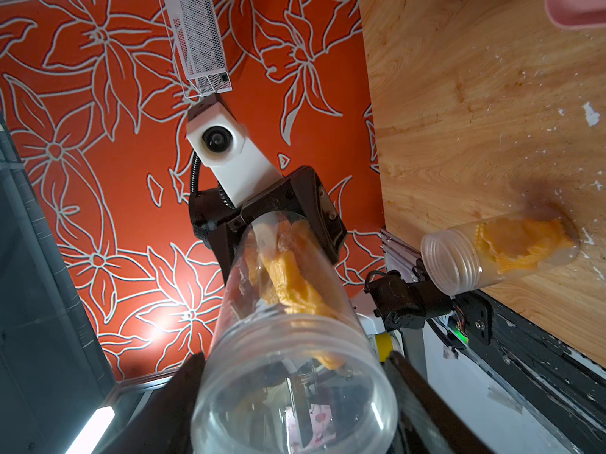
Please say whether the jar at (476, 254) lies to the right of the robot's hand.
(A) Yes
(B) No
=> A
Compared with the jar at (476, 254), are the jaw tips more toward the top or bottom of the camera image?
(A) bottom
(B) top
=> A
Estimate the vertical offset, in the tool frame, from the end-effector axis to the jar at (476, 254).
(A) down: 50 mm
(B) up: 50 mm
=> A
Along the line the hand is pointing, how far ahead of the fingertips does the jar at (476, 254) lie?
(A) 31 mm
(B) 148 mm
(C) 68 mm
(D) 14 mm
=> B
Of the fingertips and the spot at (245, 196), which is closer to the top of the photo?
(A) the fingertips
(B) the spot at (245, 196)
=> B
